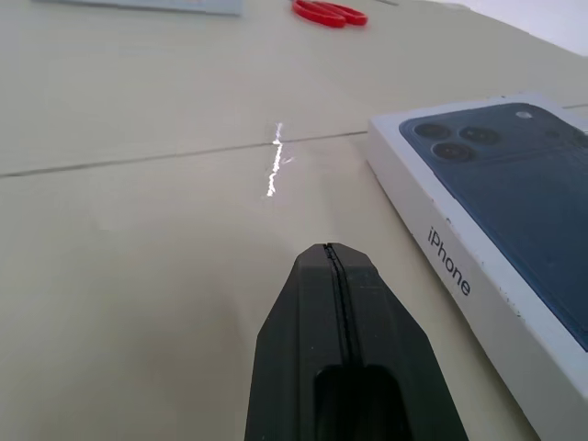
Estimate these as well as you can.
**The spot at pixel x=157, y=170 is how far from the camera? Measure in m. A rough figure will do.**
0.16 m

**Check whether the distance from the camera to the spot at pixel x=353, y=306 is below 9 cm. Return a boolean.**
True

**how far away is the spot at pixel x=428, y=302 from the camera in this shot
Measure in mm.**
123 mm

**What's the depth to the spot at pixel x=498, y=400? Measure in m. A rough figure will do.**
0.10 m

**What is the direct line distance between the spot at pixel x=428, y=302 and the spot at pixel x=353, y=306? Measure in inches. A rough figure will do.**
3 in

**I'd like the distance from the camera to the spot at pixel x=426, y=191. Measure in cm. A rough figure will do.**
13 cm

